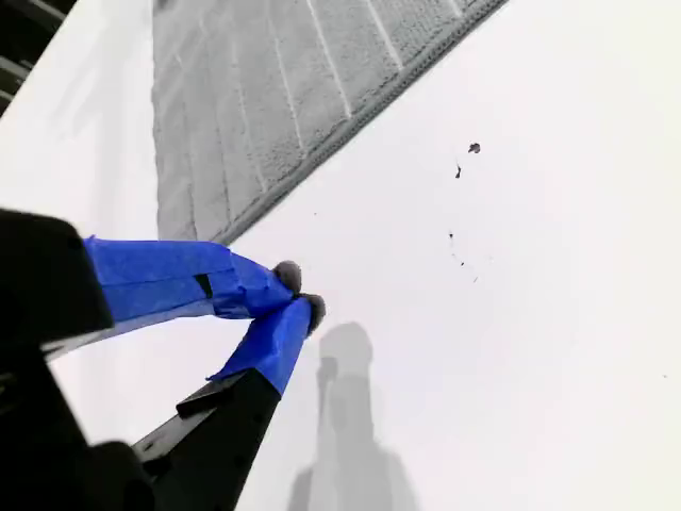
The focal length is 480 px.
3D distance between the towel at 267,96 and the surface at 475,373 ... 0.168 m
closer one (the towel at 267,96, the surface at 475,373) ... The surface at 475,373
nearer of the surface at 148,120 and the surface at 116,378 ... The surface at 116,378
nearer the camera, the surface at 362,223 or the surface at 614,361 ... The surface at 614,361
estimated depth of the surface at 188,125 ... 0.288 m
